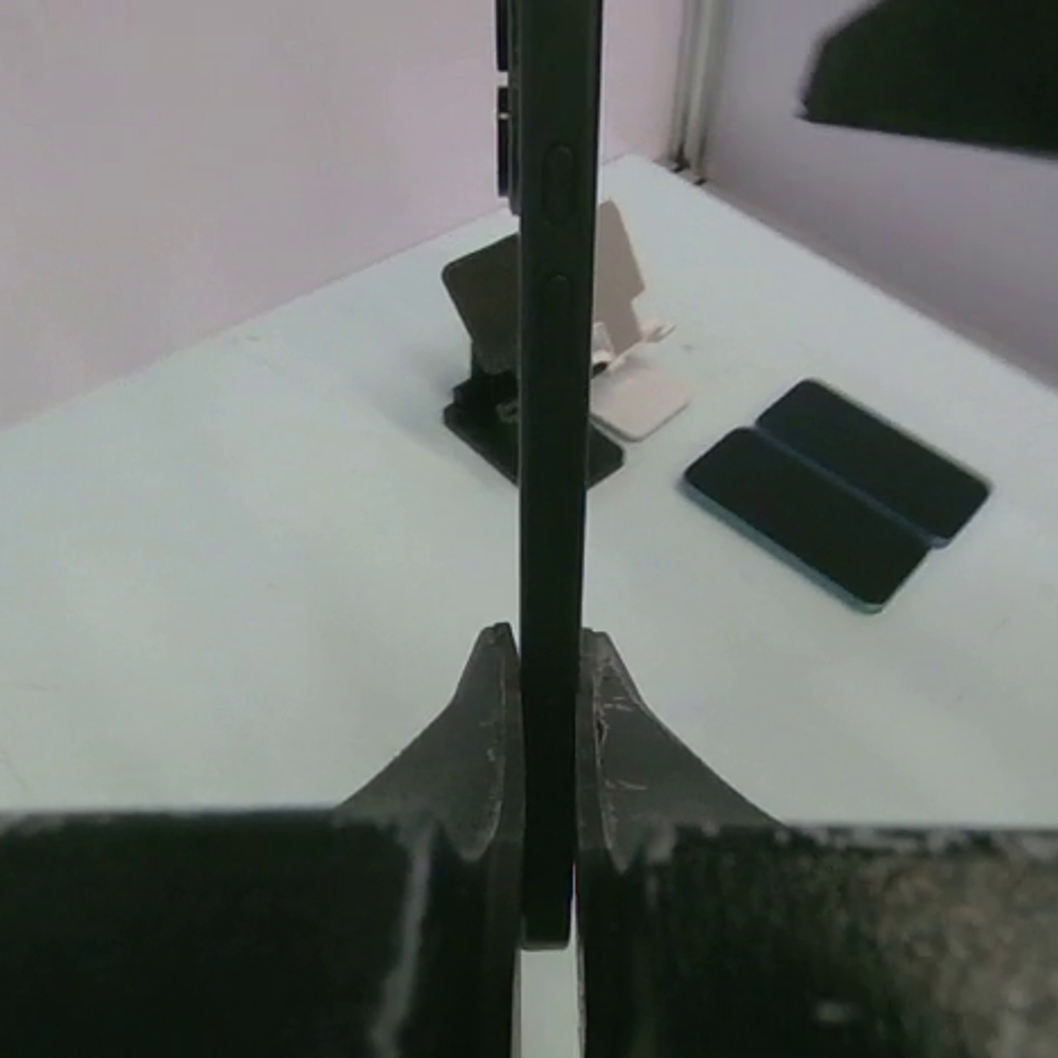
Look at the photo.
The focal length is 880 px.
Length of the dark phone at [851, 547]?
I make the dark phone at [851, 547] about 5.8 in.

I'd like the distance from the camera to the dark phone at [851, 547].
The depth is 21.1 in.

